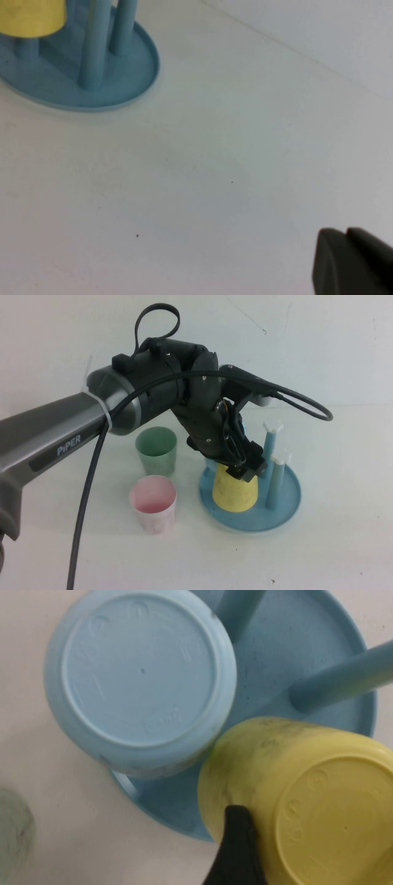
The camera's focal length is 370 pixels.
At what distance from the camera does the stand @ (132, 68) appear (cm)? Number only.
43.9
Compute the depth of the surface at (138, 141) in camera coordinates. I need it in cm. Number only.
38.1
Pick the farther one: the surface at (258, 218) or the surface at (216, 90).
surface at (216, 90)
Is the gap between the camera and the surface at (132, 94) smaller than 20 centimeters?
nope
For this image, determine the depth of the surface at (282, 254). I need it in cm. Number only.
35.9
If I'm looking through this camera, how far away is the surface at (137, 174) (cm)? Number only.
35.8
